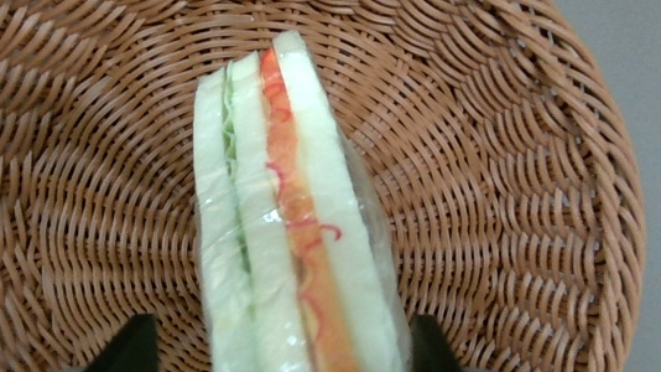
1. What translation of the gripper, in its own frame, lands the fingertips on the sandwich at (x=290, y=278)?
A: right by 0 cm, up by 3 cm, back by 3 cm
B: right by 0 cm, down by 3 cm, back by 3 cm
A
